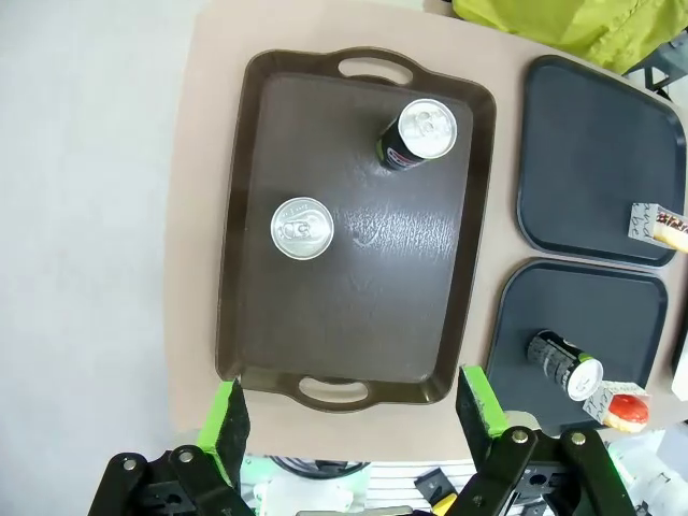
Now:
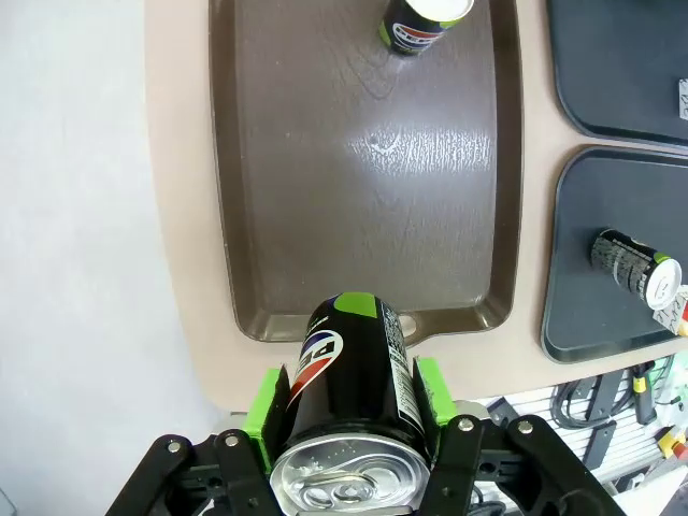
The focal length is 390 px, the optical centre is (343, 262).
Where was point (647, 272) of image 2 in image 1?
[571, 369]
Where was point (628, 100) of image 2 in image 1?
[580, 221]
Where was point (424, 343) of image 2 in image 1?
[371, 408]
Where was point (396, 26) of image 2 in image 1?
[389, 150]
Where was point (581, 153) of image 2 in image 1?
[529, 264]
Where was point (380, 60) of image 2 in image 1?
[372, 169]
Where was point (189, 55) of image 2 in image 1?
[217, 132]
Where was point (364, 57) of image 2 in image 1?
[360, 165]
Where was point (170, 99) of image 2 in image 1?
[193, 166]
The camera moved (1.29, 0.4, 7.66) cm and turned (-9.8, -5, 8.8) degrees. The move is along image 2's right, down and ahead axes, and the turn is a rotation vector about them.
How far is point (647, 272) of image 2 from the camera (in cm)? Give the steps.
Same point in image 1: (571, 369)
Lens distortion: too large to triangulate
Estimated depth: about 28.4 cm
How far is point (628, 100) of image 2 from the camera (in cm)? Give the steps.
Same point in image 1: (580, 221)
Lens distortion: too large to triangulate
Estimated depth: about 33.3 cm
